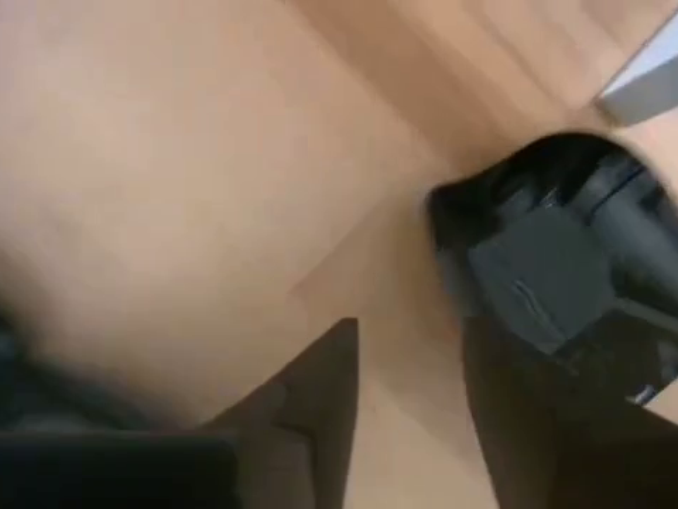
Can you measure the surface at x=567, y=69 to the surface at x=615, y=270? 8.0 centimetres.
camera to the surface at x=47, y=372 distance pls 12.7 centimetres.
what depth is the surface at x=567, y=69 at 16.8 centimetres.
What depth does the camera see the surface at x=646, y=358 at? 14.3 centimetres.
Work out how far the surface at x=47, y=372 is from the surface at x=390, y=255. 10.4 centimetres.
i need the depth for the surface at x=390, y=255 15.4 centimetres.
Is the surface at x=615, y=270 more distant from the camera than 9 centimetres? Yep.
